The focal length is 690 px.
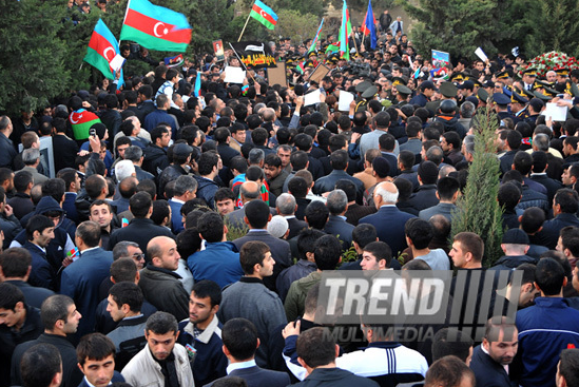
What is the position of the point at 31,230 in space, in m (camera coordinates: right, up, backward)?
(-2.59, -0.37, -6.86)

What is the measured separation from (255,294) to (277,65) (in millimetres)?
12678

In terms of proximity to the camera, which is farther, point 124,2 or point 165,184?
point 124,2

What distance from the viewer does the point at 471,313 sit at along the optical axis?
19.1 ft

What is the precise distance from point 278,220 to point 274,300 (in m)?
1.66

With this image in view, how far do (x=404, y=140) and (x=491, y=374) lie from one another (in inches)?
302

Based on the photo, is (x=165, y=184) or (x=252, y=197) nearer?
(x=252, y=197)

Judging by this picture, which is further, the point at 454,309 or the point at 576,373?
the point at 454,309

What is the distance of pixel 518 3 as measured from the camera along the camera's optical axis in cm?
2772

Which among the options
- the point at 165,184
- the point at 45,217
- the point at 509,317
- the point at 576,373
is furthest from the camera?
the point at 165,184

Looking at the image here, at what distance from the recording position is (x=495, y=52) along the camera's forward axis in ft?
91.5

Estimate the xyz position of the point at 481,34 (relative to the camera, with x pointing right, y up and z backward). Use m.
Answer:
(7.71, 6.40, -27.85)

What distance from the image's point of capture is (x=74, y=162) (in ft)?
36.5

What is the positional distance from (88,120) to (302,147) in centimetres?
404

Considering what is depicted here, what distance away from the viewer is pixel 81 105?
39.5 feet

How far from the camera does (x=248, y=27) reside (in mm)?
26923

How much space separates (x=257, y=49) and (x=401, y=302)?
12320 mm

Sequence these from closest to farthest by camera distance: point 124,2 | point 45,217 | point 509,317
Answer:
point 509,317 < point 45,217 < point 124,2

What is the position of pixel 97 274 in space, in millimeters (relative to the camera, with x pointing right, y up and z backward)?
(-1787, -756, -6391)

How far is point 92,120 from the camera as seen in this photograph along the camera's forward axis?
12.0 meters

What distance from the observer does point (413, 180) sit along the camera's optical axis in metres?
9.35

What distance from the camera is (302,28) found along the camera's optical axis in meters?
38.3

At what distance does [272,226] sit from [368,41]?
26.0 meters
